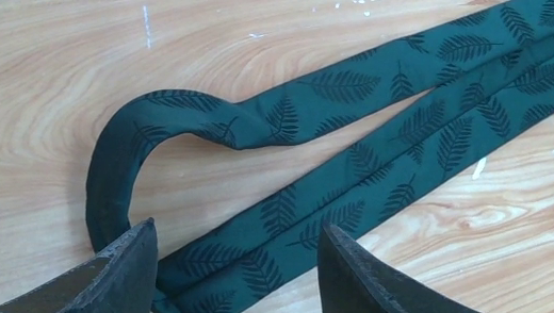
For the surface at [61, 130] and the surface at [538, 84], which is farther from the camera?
The surface at [538, 84]
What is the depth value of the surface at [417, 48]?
27 cm
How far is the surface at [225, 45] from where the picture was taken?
24 cm
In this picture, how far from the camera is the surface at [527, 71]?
29 cm
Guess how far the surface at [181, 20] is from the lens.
23 cm
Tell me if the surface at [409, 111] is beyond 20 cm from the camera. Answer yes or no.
Yes
